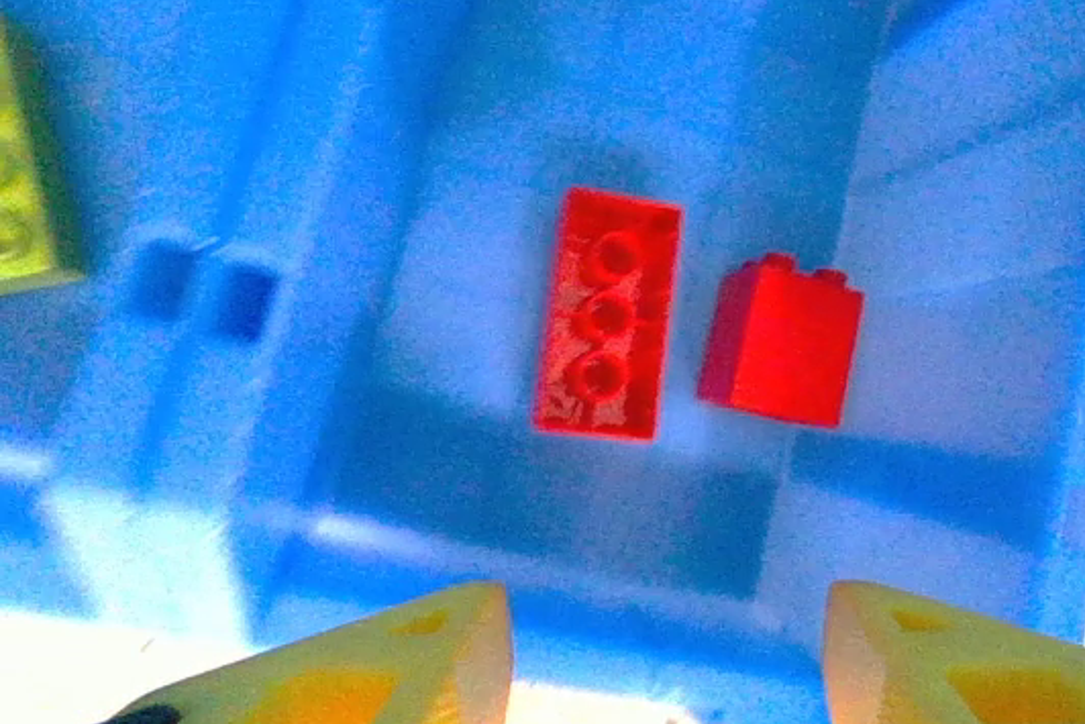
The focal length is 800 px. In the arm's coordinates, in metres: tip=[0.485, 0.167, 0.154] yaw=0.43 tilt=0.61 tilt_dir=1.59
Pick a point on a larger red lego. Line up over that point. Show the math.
Larger red lego: at (618, 241)
Where the gripper would land: (535, 497)
Gap right in the image ≈ 0.020 m
Gap up in the image ≈ 0.069 m
Image right, in the arm's axes = (cos(yaw), sin(yaw)) = (cos(0.43), sin(0.43)) = (0.909, 0.417)
Image up, in the arm's axes = (-sin(yaw), cos(yaw)) = (-0.417, 0.909)
Move = gap right * image right + gap up * image up = 0.020 * (0.909, 0.417) + 0.069 * (-0.417, 0.909) = (-0.011, 0.071) m
Target = tip + move = (0.485, 0.167) + (-0.011, 0.071) = (0.474, 0.238) m
Distance to move = sqrt((-0.011)^2 + 0.071^2) = 0.072 m
Lined up already (within 0.02 m)? 0.072 >= 0.02, so no
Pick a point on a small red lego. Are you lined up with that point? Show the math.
Small red lego: at (782, 343)
Where the gripper would land: (535, 497)
Gap right in the image ≈ 0.063 m
Gap up in the image ≈ 0.041 m
Image right, in the arm's axes = (cos(yaw), sin(yaw)) = (cos(0.43), sin(0.43)) = (0.909, 0.417)
Image up, in the arm's axes = (-sin(yaw), cos(yaw)) = (-0.417, 0.909)
Move = gap right * image right + gap up * image up = 0.063 * (0.909, 0.417) + 0.041 * (-0.417, 0.909) = (0.040, 0.064) m
Target = tip + move = (0.485, 0.167) + (0.040, 0.064) = (0.525, 0.231) m
Distance to move = sqrt(0.040^2 + 0.064^2) = 0.075 m
Lined up (within 0.02 m)? 0.075 >= 0.02, so no
